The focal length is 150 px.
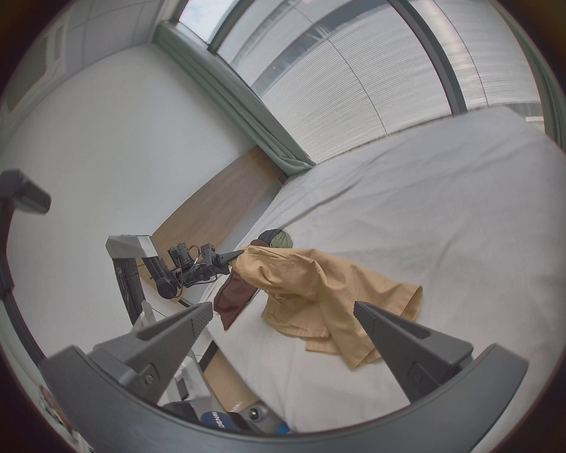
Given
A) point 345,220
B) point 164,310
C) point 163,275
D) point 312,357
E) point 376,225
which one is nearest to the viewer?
point 312,357

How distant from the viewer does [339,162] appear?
3.393 feet

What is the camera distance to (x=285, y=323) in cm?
38.7

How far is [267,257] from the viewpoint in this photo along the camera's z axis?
39.2 centimetres

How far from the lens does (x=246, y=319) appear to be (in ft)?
1.654

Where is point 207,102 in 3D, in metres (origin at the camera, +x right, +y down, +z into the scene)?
(-0.735, -1.205, 1.134)

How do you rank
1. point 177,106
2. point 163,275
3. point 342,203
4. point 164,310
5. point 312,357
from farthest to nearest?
point 177,106 → point 164,310 → point 342,203 → point 163,275 → point 312,357

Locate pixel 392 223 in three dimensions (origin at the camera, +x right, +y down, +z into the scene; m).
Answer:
(0.328, -0.010, 0.396)

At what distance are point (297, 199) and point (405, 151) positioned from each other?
682 millimetres

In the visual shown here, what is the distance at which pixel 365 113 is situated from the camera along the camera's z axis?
88.2 cm

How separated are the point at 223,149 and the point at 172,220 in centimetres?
74.9

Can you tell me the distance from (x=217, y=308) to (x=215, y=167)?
1044 mm

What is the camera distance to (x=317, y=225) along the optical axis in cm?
64.8

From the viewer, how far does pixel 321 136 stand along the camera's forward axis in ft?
3.840

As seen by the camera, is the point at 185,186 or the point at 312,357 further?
the point at 185,186

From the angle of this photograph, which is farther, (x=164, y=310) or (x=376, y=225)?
(x=164, y=310)

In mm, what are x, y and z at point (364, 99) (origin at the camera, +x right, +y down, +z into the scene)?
(583, -912, 813)

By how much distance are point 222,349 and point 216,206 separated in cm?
91.7

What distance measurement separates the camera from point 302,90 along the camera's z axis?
0.945m

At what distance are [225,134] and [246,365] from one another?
160.7 cm

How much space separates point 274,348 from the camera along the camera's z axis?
353mm

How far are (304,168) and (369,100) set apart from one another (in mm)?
778
